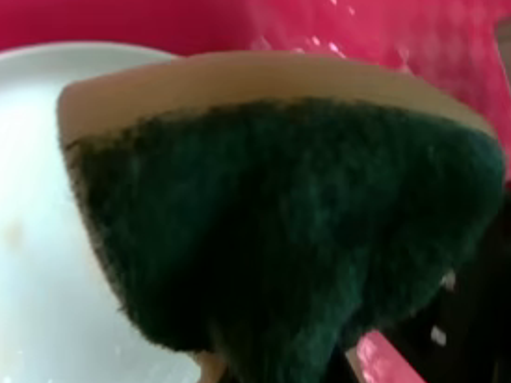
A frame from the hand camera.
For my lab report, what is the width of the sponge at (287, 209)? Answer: 3.4 cm or so.
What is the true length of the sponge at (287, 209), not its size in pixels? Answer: Probably 5.4 cm.
